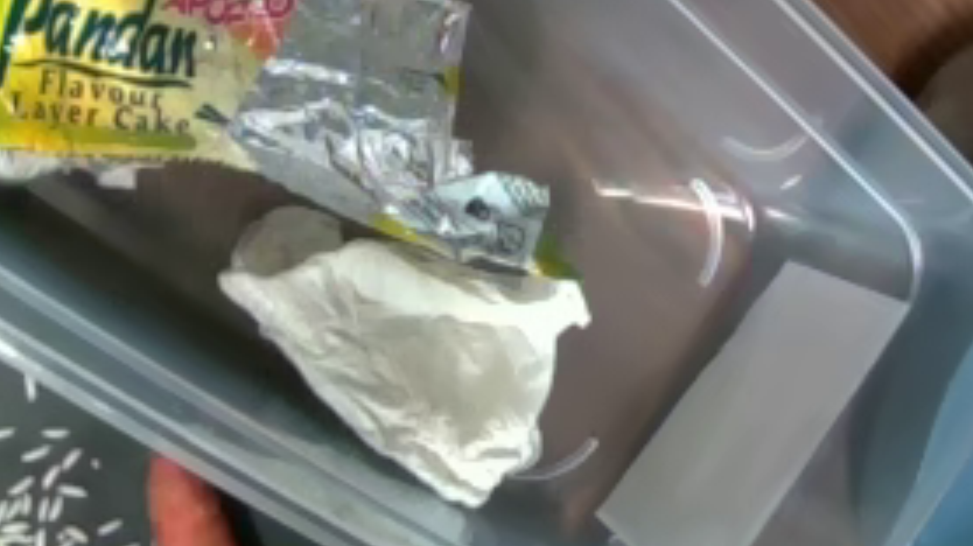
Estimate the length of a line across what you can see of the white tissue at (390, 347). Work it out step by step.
Physical size ≈ 8.0 cm
Edge pixels: (222, 287), (542, 402)
Size in pixels = √((542 - 222)² + (402 - 287)²) = 340 px
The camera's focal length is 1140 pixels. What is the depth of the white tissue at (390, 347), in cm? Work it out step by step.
Depth = focal length × physical size / size in pixels = 1140 × 8.0 / 340 = 26.8 cm
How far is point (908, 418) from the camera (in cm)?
26.0
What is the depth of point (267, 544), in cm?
29.9
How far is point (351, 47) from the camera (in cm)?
25.4
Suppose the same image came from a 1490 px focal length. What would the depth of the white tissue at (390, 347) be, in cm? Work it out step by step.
Depth = focal length × physical size / size in pixels = 1490 × 8.0 / 340 = 35.1 cm
